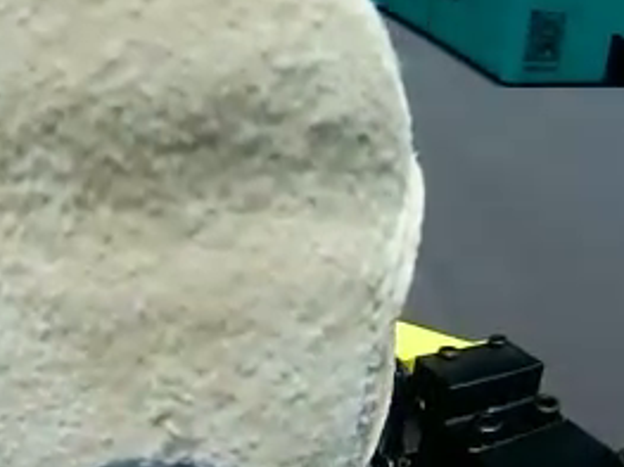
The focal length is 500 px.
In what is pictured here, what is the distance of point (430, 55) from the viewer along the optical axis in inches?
16.21

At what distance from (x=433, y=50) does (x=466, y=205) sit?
0.826ft

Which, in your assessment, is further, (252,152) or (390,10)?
(390,10)

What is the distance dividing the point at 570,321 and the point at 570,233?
0.193 feet

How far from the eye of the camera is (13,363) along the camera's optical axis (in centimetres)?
4.1

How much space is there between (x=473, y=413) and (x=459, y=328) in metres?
0.088

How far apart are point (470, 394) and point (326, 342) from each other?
0.043 m

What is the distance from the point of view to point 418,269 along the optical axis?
0.187 meters

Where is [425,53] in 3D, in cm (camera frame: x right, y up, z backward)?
(10.7, 15.3, -42.1)

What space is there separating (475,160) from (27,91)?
256 millimetres

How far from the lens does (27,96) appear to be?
0.115ft

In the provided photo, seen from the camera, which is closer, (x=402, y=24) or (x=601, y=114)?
(x=601, y=114)

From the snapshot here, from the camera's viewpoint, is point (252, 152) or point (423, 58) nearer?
point (252, 152)

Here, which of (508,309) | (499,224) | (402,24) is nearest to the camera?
(508,309)

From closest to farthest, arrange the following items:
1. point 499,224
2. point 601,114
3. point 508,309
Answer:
1. point 508,309
2. point 499,224
3. point 601,114

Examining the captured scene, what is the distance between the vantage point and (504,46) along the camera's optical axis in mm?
357

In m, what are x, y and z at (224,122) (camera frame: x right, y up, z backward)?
(-0.007, 0.009, -0.040)

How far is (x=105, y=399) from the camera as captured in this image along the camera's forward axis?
44 millimetres

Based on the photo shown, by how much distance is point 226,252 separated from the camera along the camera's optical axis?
0.045 meters

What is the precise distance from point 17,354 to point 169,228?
19 mm

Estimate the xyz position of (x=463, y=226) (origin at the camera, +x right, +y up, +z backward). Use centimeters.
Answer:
(6.6, 0.1, -21.2)

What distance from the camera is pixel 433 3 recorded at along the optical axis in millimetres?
443

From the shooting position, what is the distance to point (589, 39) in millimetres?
363
